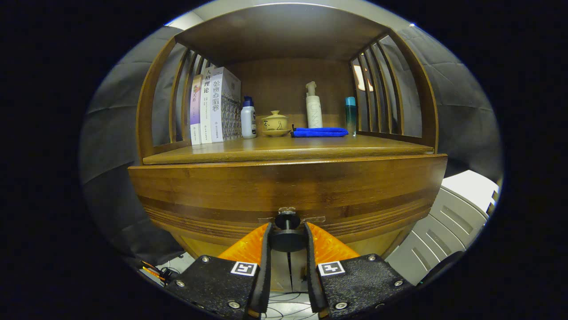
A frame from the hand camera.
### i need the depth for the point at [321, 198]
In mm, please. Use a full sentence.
The point at [321, 198] lies at roughly 159 mm from the camera.

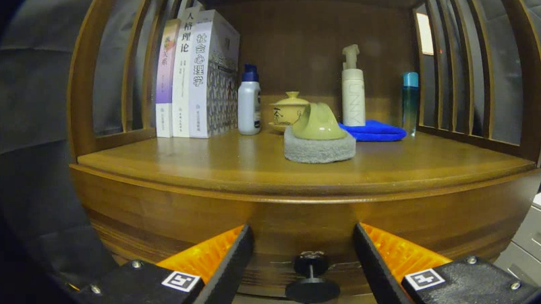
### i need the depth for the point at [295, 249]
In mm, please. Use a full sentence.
The point at [295, 249] lies at roughly 152 mm from the camera.

